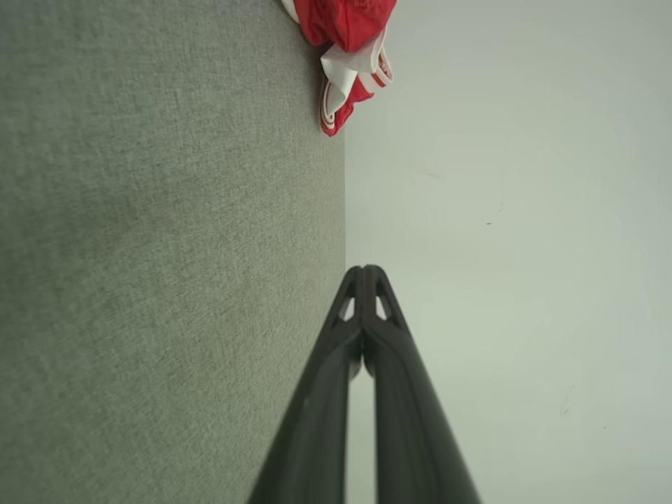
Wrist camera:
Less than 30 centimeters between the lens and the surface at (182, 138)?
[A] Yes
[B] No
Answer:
[A]
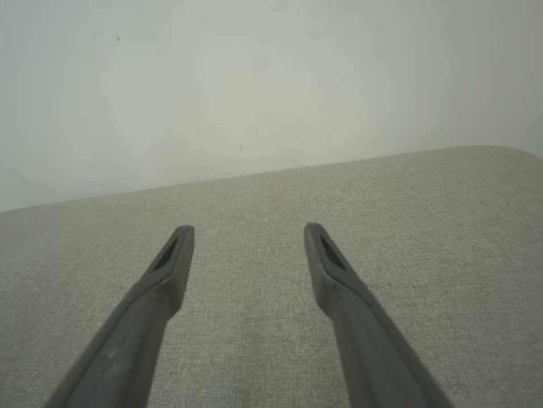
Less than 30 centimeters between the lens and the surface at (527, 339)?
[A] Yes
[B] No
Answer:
[A]
